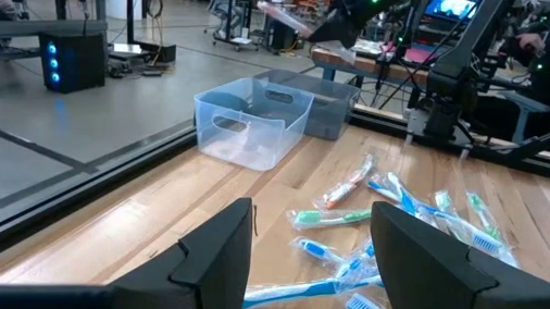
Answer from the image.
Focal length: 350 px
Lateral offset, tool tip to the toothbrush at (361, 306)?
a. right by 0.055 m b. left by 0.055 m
a
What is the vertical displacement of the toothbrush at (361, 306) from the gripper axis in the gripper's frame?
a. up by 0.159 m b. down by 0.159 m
b
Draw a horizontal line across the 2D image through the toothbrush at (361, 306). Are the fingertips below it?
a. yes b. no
b
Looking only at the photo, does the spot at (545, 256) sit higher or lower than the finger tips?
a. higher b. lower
b
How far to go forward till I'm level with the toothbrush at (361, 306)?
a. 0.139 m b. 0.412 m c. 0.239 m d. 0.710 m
a
